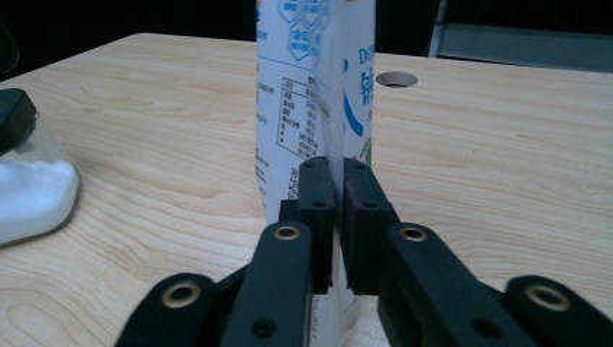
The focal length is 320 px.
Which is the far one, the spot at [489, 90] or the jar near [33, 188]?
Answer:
spot at [489, 90]
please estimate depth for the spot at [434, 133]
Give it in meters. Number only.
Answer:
0.287
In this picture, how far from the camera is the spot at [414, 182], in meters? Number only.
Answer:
0.237
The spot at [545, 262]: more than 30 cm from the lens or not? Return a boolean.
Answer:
False
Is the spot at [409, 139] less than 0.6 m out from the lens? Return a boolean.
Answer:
True
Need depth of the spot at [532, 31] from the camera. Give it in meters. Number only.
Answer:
1.233
